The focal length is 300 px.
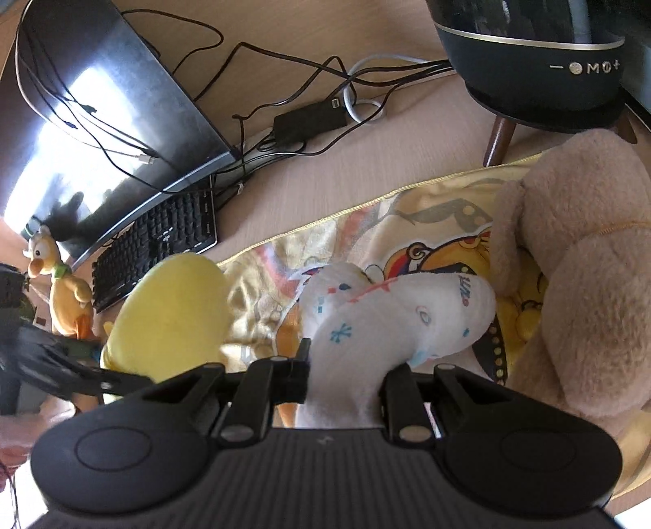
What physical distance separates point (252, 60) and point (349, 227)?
305 millimetres

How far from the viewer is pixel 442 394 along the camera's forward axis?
0.07 metres

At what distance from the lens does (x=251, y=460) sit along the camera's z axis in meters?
0.05

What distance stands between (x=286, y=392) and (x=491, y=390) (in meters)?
0.06

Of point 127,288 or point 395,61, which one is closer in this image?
point 395,61

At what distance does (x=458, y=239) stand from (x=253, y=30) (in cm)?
39.0

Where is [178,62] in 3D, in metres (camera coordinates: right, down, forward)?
(-0.230, -0.327, 0.345)

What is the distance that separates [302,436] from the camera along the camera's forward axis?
5.5cm

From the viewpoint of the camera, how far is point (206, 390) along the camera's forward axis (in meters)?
0.07

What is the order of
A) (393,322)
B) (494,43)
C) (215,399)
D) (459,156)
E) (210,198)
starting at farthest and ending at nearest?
(210,198)
(459,156)
(494,43)
(393,322)
(215,399)

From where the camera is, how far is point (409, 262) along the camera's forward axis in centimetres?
26.7

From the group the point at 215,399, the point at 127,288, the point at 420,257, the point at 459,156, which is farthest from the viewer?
the point at 127,288

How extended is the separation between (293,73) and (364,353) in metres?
0.45

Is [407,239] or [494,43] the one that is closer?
[494,43]

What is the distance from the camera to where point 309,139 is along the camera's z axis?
0.43 metres

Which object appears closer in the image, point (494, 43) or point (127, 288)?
point (494, 43)

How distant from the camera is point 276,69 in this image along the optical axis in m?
0.38

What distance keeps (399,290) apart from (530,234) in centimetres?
11.9

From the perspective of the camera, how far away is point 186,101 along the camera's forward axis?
277 mm

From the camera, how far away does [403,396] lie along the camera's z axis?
7.1 cm

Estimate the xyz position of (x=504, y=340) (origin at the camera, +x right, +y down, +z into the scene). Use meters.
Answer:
(0.136, 0.051, 0.198)

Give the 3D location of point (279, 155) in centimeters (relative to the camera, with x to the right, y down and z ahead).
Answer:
(-7.2, -18.2, 44.1)

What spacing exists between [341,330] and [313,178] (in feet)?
1.08
